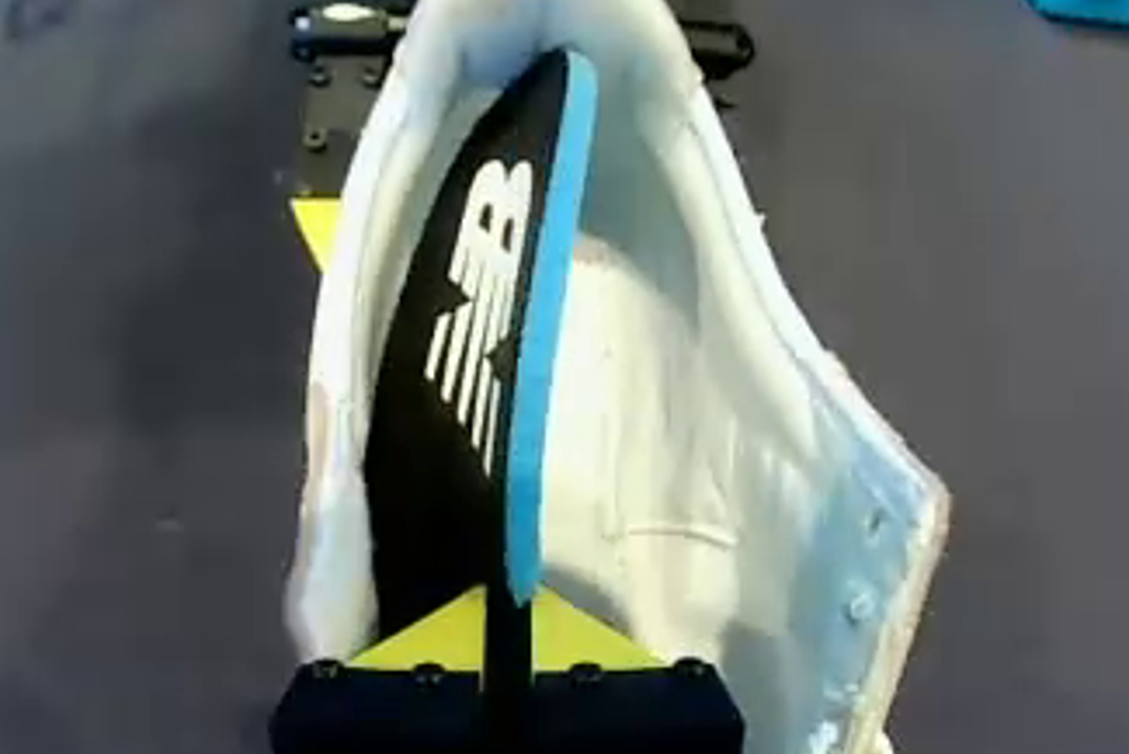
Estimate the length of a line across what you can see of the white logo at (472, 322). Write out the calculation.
Physical span ≈ 4.3 cm
Endpoints: (458, 417), (496, 162)
Apparent span = sqrt((496 - 458)^2 + (417 - 162)^2) = 258 px
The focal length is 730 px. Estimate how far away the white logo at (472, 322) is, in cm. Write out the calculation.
Distance = focal length * physical span / apparent span = 730 * 4.3 / 258 = 12.2 cm
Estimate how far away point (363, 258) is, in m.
0.122
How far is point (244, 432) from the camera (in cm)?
20.2
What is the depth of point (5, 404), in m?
0.203
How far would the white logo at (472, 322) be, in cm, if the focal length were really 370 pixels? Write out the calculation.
Distance = focal length * physical span / apparent span = 370 * 4.3 / 258 = 6.2 cm
